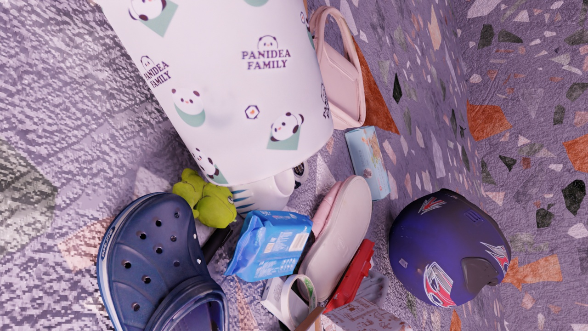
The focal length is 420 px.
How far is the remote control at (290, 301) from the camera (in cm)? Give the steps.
Edge pixels: (292, 275), (292, 330)
Real span across the line of sight ≈ 8.7 cm
Span in the image = 330 - 275 = 55 px
Distance from the camera = focal length × real span / span in the image = 420 × 8.7 / 55 = 66.4 cm
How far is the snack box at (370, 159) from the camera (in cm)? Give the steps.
Edge pixels: (358, 127), (378, 200)
Real span across the line of sight ≈ 17.9 cm
Span in the image = √((378 - 358)² + (200 - 127)²) = 76 px
Distance from the camera = focal length × real span / span in the image = 420 × 17.9 / 76 = 98.9 cm
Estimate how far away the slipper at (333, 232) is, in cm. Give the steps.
Edge pixels: (364, 179), (310, 279)
Real span across the line of sight ≈ 21.2 cm
Span in the image = √((364 - 310)² + (279 - 179)²) = 114 px
Distance from the camera = focal length × real span / span in the image = 420 × 21.2 / 114 = 78.1 cm
